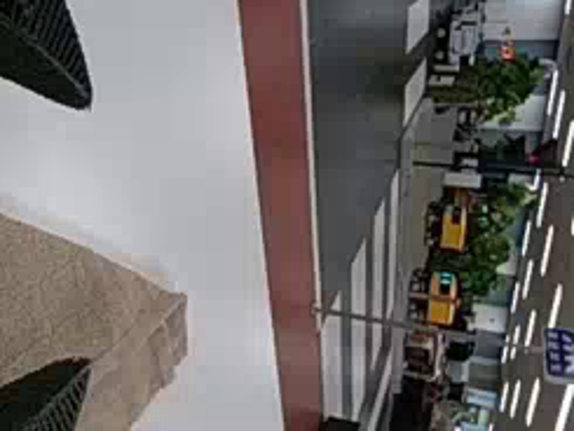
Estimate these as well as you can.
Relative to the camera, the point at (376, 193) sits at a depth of 544 centimeters.
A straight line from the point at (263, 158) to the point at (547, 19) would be 1354 centimeters long.
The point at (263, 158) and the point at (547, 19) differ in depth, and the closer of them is the point at (263, 158).
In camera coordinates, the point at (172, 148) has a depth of 41 centimeters.
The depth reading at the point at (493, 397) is 1067 centimeters.
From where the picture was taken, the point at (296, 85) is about 298 centimeters away.
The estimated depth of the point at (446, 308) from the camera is 795 centimeters.
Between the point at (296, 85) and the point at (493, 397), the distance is 999 centimeters.
